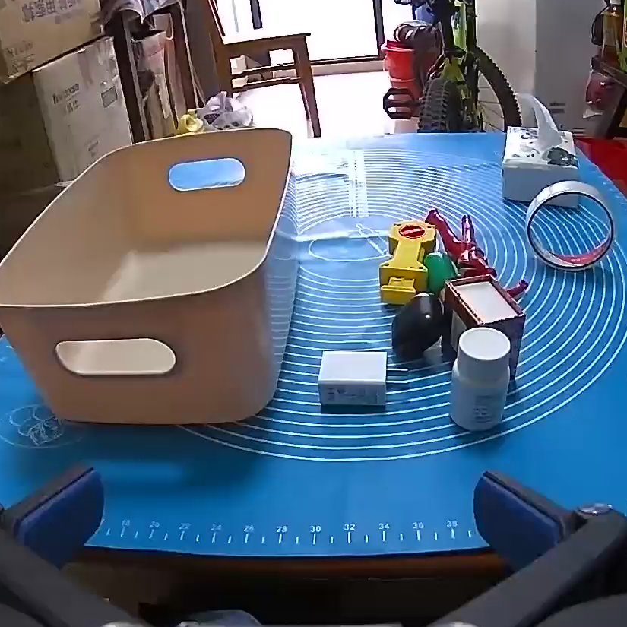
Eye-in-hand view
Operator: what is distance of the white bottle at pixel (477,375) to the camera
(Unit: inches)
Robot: 12.9
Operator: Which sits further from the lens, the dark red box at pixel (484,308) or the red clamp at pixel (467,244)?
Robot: red clamp
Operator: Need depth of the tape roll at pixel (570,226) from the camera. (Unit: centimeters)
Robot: 54.9
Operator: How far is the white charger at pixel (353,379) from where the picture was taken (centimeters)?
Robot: 37.5
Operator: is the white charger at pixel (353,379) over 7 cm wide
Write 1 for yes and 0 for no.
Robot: 0
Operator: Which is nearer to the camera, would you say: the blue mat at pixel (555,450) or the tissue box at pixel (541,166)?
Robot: blue mat
